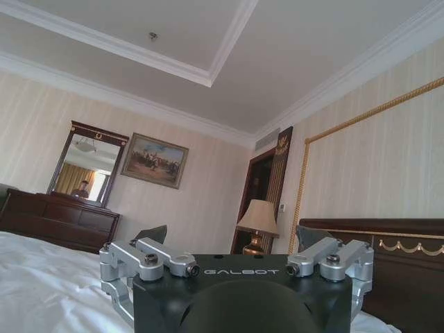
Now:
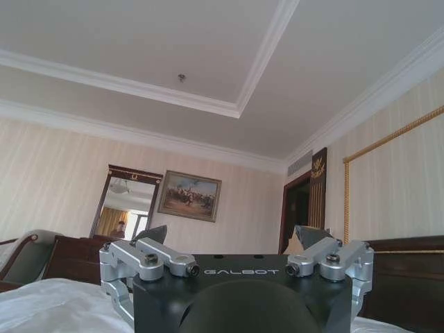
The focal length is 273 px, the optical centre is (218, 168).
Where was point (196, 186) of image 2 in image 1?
[162, 152]
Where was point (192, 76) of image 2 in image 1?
[164, 36]
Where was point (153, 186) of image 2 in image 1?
[118, 147]
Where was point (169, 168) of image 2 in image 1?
[136, 131]
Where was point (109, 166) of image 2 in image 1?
[73, 122]
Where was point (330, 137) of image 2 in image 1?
[297, 117]
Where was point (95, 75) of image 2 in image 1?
[58, 20]
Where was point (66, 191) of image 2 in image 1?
[24, 143]
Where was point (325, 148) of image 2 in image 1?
[291, 127]
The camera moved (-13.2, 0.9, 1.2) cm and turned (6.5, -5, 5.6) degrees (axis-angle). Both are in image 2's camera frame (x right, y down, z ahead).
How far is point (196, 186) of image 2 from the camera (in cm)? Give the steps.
Same point in image 1: (162, 152)
Lens distortion: small
With the camera's turn undone = (162, 152) rotated by (-6.5, 5, -5.6) degrees = (187, 187)
Disparity in x = 187 - 196 = -9 px, too small to triangulate
Estimated depth ≈ 383.3 cm
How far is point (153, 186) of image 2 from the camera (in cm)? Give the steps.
Same point in image 1: (118, 147)
Lens distortion: small
With the camera's turn undone = (118, 147) rotated by (-6.5, 5, -5.6) degrees = (144, 187)
Disparity in x = 144 - 153 = -9 px, too small to triangulate
Estimated depth ≈ 369.6 cm
